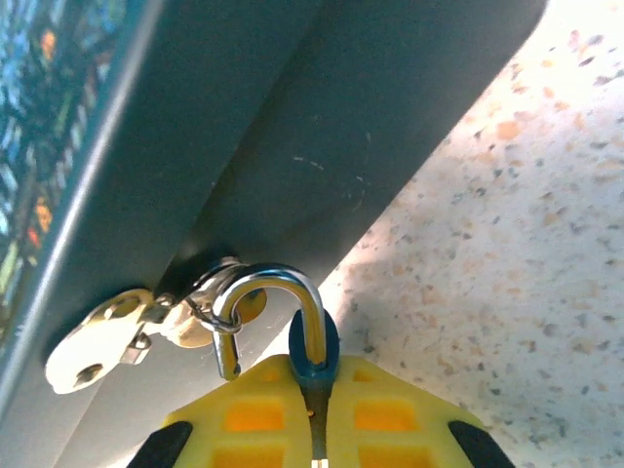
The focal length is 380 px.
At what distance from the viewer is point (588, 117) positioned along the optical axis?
73 mm

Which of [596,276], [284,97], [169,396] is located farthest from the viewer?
[169,396]

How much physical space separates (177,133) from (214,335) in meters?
0.045

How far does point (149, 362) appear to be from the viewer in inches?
3.25

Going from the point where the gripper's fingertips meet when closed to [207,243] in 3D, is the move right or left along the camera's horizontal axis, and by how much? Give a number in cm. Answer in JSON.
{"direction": "left", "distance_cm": 1.9}

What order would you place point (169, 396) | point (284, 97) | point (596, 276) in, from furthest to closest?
point (169, 396)
point (596, 276)
point (284, 97)

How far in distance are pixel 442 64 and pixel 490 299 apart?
50 mm

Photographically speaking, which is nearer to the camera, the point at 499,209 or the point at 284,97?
the point at 284,97

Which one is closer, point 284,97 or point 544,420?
point 284,97

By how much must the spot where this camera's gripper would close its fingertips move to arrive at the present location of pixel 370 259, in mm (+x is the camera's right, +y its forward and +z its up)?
(14, 8, 29)

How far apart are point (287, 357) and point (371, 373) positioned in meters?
0.020

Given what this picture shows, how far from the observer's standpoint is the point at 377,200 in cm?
9.2

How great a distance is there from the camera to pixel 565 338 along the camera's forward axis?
7.6 centimetres

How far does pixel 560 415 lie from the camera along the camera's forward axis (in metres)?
0.077

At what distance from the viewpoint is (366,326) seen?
0.335 ft

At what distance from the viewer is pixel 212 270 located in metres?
0.069

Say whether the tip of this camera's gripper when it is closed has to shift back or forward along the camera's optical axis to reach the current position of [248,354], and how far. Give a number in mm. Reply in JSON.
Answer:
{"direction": "forward", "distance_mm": 22}

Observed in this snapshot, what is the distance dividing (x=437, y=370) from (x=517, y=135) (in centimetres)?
5.7

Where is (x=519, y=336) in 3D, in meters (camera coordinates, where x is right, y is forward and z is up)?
(0.044, 0.081, -0.021)

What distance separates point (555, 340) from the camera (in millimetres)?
77

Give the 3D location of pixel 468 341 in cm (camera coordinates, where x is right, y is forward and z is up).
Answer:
(3.6, 8.7, -2.4)

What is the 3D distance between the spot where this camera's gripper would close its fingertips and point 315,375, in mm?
17

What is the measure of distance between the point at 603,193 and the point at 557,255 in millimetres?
14

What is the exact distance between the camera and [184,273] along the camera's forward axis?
0.067 meters

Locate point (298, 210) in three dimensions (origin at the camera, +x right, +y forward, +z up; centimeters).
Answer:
(-0.3, 7.5, 0.5)

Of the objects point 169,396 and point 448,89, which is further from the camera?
point 169,396
